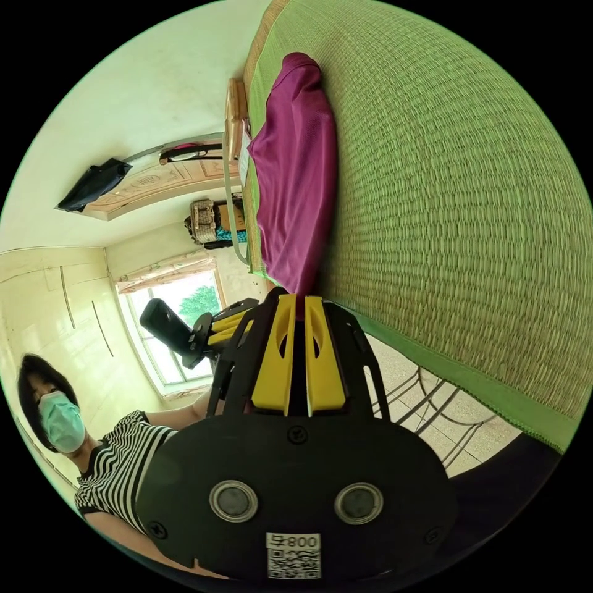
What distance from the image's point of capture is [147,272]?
2268 mm

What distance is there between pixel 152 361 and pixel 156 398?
0.880 m

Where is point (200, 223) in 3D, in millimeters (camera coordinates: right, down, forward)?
(-1249, -958, 1869)

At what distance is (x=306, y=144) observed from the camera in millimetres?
165

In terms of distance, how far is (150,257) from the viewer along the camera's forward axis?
226.8 centimetres

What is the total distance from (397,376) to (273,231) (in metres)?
0.940

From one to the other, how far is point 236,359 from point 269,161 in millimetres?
355

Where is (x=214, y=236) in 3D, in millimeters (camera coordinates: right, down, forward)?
(-1166, -875, 2140)

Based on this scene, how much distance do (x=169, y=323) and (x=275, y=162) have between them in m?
0.320

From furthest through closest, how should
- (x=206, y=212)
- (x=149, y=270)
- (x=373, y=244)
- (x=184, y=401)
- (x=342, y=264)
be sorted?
(x=184, y=401) > (x=149, y=270) > (x=206, y=212) > (x=342, y=264) > (x=373, y=244)

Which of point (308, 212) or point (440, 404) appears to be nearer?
point (308, 212)

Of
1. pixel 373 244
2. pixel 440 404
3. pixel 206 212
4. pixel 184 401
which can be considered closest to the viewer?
pixel 373 244

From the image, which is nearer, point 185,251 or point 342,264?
point 342,264

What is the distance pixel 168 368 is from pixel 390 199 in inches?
172.26

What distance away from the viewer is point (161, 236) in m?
2.250

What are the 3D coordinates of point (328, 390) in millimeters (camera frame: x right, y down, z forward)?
(12, 36, 63)

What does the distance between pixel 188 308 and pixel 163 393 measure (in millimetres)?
2187

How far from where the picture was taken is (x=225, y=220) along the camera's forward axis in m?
2.058

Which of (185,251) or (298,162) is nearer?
(298,162)

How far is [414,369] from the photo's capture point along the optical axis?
2.291ft

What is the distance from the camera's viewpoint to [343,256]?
6.79 inches

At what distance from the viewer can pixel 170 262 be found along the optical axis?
7.837 ft

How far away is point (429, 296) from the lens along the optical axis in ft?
0.288
